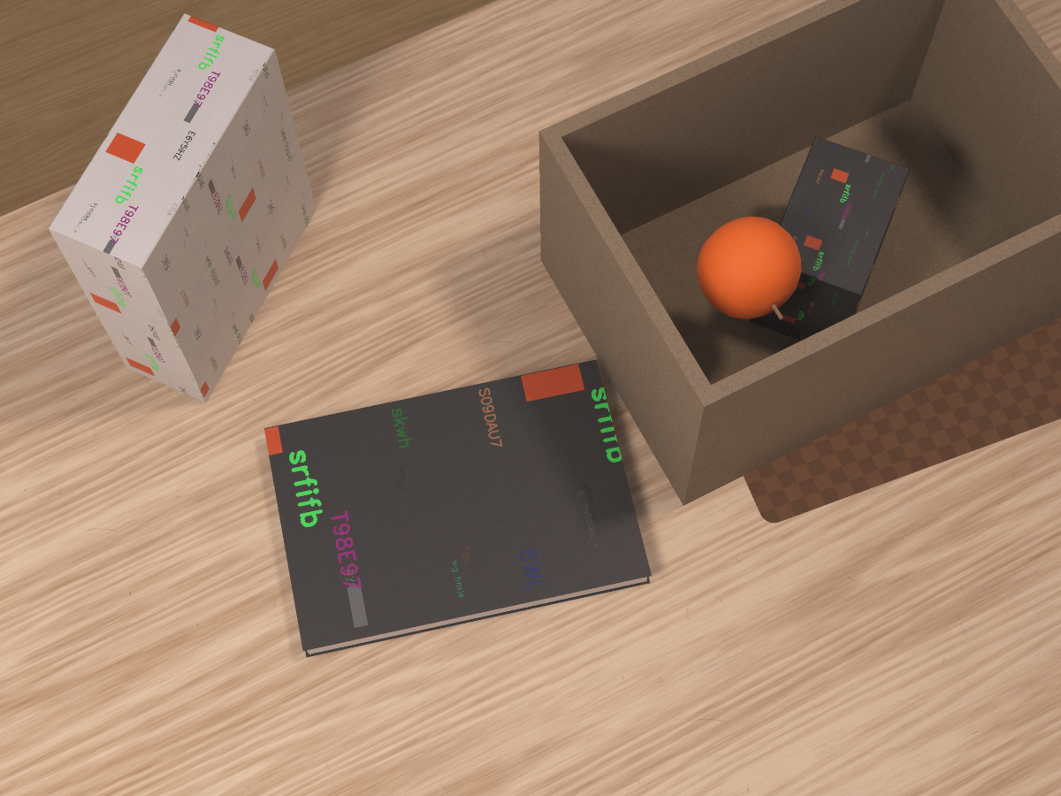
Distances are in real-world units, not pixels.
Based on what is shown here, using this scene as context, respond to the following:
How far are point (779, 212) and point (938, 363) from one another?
159mm

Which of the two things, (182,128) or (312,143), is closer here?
(182,128)

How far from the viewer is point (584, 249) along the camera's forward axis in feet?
3.555

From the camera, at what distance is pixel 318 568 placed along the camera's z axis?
1.115 m

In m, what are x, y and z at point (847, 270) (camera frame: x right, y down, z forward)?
(0.197, -0.079, 1.102)

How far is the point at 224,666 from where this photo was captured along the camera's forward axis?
1110 mm

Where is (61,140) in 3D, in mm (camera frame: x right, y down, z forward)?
(-616, -338, 2329)

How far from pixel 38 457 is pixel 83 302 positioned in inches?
4.48

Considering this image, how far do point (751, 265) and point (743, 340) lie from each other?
5.73 inches

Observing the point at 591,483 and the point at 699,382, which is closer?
the point at 699,382

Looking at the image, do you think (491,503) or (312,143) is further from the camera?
(312,143)

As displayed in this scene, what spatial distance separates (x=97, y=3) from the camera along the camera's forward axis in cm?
241.0

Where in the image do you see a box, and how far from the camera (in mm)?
(189, 207), 1021 mm

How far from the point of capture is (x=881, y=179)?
112.6cm

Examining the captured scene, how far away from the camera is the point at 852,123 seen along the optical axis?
124.4 cm

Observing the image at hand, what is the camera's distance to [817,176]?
1127 mm

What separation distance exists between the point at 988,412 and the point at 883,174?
17.5 centimetres

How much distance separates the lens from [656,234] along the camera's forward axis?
1.217 meters
